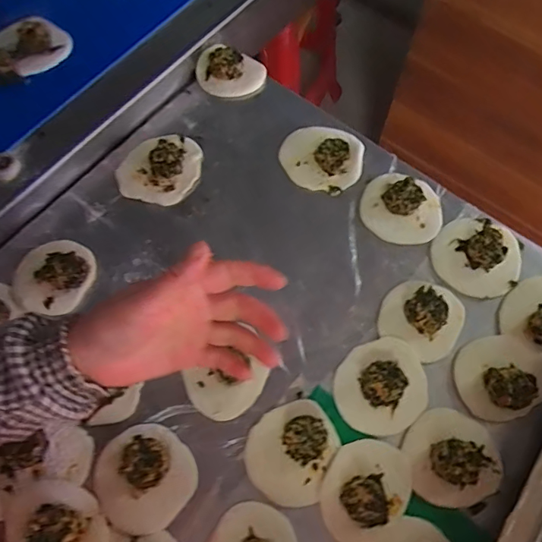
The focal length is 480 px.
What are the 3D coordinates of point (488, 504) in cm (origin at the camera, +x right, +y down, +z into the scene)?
(20.6, 22.1, 45.1)

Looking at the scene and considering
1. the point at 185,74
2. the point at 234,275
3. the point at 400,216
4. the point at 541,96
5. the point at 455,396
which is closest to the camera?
the point at 234,275

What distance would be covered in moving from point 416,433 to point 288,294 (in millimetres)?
195

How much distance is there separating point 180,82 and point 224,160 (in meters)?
0.146

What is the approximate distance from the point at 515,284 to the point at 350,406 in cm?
23.3

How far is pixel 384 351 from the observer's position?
50.2cm

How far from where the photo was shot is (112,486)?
17.52 inches

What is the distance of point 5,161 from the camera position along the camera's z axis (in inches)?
21.08

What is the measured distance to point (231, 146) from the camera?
59.9 cm

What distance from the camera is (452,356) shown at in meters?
0.504

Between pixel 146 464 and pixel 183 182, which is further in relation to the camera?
pixel 183 182

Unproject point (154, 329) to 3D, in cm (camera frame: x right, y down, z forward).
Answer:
(-7.7, 3.8, 31.4)

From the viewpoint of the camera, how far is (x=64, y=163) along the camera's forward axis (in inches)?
22.06

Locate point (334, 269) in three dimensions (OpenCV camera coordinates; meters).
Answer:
(0.073, -0.002, 0.546)

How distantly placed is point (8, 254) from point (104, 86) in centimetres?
23.7

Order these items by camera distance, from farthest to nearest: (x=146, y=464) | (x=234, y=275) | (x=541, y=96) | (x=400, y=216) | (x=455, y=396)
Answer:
1. (x=541, y=96)
2. (x=400, y=216)
3. (x=455, y=396)
4. (x=146, y=464)
5. (x=234, y=275)

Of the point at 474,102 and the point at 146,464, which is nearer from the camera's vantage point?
the point at 146,464

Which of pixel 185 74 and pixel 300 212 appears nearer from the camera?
pixel 300 212

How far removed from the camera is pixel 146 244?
1.837 feet

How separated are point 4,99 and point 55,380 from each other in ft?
1.469

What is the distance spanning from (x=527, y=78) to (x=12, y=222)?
1.035m

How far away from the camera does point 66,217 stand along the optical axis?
1.862 feet

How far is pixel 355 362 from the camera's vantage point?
1.639 feet
